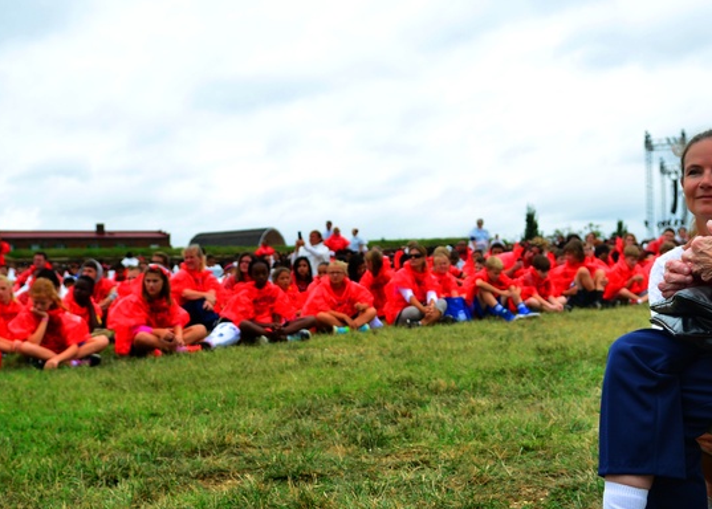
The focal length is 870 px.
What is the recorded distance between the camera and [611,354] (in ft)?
8.03

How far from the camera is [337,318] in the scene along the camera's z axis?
39.5 ft

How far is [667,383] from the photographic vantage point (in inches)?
93.5

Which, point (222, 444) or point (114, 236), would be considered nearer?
point (222, 444)

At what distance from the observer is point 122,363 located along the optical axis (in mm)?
9385

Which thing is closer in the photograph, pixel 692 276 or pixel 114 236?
pixel 692 276

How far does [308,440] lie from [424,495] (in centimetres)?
130

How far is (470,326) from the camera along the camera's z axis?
11.8 metres

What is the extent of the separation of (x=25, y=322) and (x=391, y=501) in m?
7.51

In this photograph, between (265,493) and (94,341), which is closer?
(265,493)

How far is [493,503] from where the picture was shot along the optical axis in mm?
3552

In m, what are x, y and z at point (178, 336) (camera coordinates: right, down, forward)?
(-2.10, 0.98, 10.52)

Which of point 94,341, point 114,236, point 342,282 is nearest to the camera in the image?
point 94,341

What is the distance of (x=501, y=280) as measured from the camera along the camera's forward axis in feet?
48.4

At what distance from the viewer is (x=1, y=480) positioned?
4.32 meters

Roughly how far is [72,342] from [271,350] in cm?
222

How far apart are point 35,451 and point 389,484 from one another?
6.96ft

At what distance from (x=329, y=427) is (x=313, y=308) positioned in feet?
23.0

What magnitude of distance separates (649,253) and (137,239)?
35.8 m

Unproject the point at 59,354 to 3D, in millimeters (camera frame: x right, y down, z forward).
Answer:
(-3170, 1088, 9579)

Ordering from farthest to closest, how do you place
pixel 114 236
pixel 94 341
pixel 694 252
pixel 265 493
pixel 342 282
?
pixel 114 236 → pixel 342 282 → pixel 94 341 → pixel 265 493 → pixel 694 252

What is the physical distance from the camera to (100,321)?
12667 millimetres

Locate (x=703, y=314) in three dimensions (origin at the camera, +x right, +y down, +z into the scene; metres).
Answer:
(0.95, 0.17, 2.32)
